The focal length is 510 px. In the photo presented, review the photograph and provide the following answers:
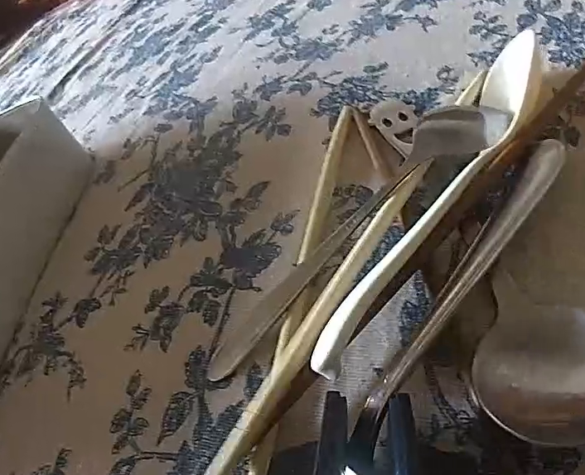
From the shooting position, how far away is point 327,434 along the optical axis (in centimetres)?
9.7

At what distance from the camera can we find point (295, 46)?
0.28m

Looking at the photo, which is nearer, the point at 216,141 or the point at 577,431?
the point at 577,431

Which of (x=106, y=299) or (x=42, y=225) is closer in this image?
(x=106, y=299)

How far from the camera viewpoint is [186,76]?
1.025 ft

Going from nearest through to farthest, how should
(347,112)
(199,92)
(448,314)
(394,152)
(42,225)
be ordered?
(448,314)
(394,152)
(347,112)
(42,225)
(199,92)

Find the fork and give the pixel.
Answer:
(369,447)

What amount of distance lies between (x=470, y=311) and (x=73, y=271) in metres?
0.18

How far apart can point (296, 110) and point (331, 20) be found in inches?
3.51

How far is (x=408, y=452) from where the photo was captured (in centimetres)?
9.1

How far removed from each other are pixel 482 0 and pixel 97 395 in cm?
26.5

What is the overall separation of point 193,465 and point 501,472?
0.09m

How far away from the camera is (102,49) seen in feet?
1.46

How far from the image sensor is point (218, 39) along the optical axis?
0.33 m

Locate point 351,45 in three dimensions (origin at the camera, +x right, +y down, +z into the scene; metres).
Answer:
(0.029, -0.103, 0.257)

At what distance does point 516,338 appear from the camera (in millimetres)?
119

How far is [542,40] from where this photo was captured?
0.20m

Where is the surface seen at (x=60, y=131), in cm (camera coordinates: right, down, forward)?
(-13.0, -6.0, 25.9)
